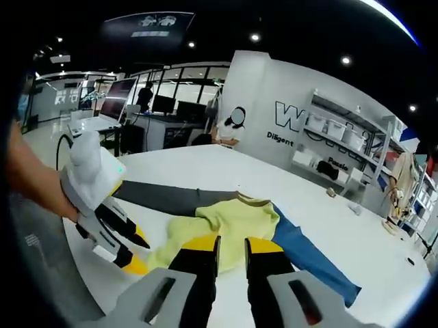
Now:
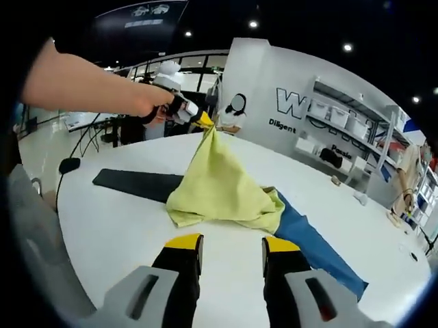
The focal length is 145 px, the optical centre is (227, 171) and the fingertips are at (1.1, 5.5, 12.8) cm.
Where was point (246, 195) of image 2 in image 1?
[242, 207]
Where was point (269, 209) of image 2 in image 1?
[264, 221]
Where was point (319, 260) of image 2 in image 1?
[312, 267]
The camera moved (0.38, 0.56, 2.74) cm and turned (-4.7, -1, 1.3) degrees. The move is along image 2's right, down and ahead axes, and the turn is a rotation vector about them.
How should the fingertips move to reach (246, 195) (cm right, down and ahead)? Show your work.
Match in image 1: (242, 207)
Lens distortion: small
Corrected for the turn = (242, 207) rotated by (4.7, 1, -1.3) degrees = (245, 194)
Shift in x = 245 - 246 = -1 px, too small to triangulate
Depth ~ 31.0 cm
Right of the camera = (x - centre x) * depth / focal length = (246 - 227) * 31.0 / 145 = 4.1 cm
Down from the camera = (y - centre y) * depth / focal length = (195 - 171) * 31.0 / 145 = 5.1 cm
Offset = (right, down, depth) - fingertips = (4.1, 5.1, 31.0) - (1.1, 5.5, 12.8) = (3.0, -0.4, 18.2) cm
Between the fingers? no
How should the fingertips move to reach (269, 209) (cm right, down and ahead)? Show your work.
Match in image 1: (264, 221)
Lens distortion: small
Corrected for the turn = (264, 221) rotated by (4.7, 1, -1.3) degrees = (267, 207)
Shift in x = 267 - 269 = -2 px, too small to triangulate
Depth ~ 34.4 cm
Right of the camera ~ 10.6 cm
Down from the camera ~ 9.5 cm
Offset = (right, down, depth) - fingertips = (10.6, 9.5, 34.4) - (1.1, 5.5, 12.8) = (9.5, 4.0, 21.6) cm
Between the fingers? no
